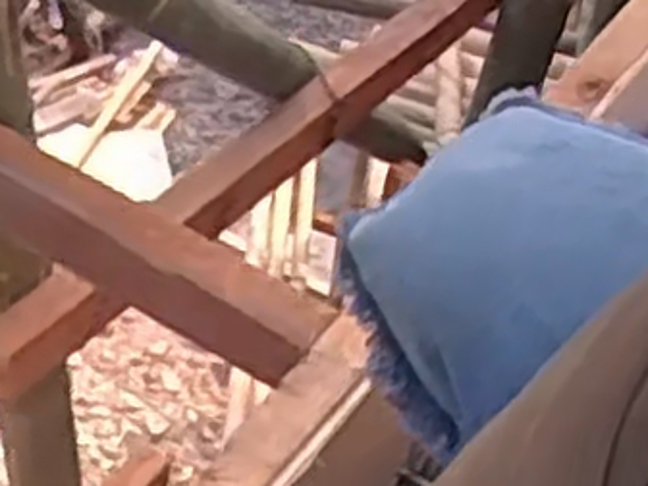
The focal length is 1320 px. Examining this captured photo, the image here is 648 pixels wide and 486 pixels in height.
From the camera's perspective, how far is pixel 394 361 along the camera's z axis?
562mm

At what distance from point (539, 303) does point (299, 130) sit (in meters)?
0.824

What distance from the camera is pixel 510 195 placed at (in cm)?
51.1

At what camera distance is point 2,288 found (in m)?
1.094

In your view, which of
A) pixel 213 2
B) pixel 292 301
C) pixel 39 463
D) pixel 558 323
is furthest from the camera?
pixel 39 463

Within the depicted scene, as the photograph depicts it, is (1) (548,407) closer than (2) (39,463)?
Yes

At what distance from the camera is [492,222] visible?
0.507m

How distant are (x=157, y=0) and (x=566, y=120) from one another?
47.9 centimetres

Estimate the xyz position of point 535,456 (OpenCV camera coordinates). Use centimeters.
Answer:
(6.3, 6.4, 39.7)

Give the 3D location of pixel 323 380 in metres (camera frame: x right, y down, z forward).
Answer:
(0.000, 0.077, 0.746)

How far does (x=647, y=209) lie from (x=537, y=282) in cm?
5.2

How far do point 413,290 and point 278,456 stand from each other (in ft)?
0.721

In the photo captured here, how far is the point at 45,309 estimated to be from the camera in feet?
3.577

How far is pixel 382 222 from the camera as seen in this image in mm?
531

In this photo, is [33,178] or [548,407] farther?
[33,178]

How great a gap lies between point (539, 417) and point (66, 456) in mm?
954

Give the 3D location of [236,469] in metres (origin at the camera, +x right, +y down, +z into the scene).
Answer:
(-0.046, 0.118, 0.698)

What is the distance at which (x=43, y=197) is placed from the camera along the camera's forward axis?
85.6 cm

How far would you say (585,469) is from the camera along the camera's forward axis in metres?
0.390

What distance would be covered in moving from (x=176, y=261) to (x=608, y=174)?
0.362 m

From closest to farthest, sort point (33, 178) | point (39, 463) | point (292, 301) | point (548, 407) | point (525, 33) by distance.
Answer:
point (548, 407), point (292, 301), point (33, 178), point (39, 463), point (525, 33)

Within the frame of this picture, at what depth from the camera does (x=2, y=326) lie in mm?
1096

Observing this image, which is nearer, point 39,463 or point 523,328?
point 523,328
